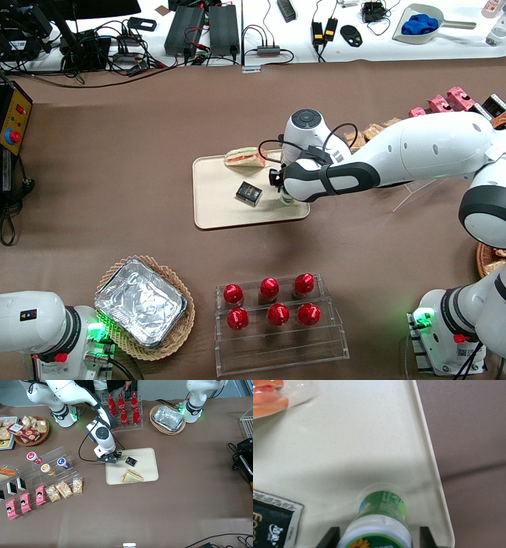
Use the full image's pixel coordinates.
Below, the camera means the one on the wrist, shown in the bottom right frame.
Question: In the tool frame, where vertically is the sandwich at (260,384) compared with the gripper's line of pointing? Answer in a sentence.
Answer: In the gripper frame, the vertical correction needed to align with the sandwich at (260,384) is 12 cm up.

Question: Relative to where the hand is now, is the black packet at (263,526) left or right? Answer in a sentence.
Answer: To grasp the black packet at (263,526), the jaws have to slide left.

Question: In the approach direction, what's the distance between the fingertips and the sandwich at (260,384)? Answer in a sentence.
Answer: The along-axis distance from the fingertips to the sandwich at (260,384) works out to 2 cm.

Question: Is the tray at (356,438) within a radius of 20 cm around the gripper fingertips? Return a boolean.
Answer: true

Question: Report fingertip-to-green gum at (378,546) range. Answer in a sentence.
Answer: Distance from the claw tips to the green gum at (378,546) is estimated at 3 cm.

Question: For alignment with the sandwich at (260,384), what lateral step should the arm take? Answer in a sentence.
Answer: The sideways correction needed to align the end effector with the sandwich at (260,384) is 10 cm to the left.

